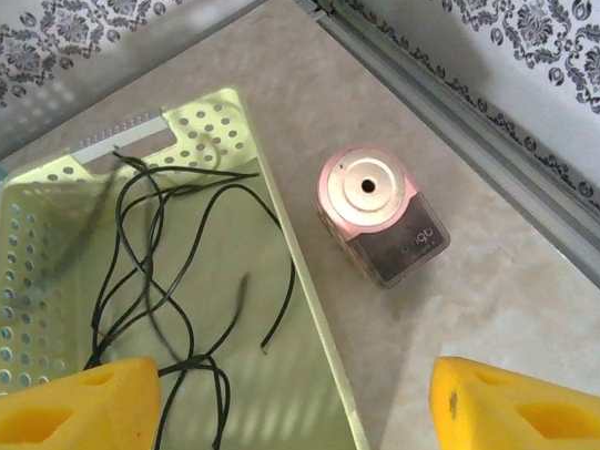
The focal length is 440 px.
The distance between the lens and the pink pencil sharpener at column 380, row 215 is twenty-six centimetres.
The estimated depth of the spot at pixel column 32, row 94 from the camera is forty-seven centimetres.
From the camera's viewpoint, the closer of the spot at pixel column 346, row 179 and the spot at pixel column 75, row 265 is the spot at pixel column 346, row 179.
